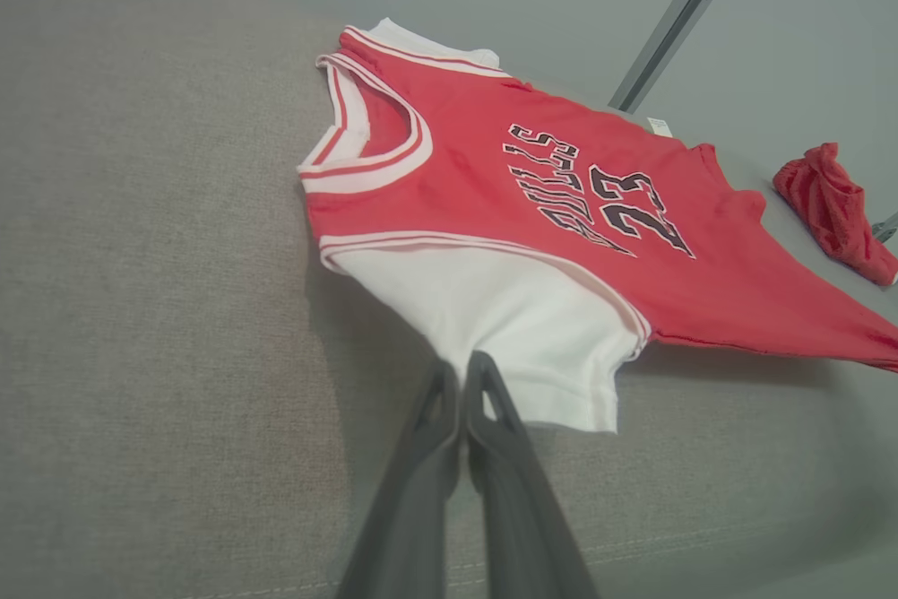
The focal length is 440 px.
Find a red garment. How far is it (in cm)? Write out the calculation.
Pixel: (815, 184)
Edge pixels: (801, 158), (873, 282)
Apparent size = sqrt((873 - 801)^2 + (282 - 158)^2) = 143 px
True size ≈ 17.0 cm
Depth = focal length * true size / apparent size = 440 * 17.0 / 143 = 52.3 cm
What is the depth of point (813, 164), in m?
0.518
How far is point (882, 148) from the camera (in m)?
1.000
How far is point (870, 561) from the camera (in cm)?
27.9
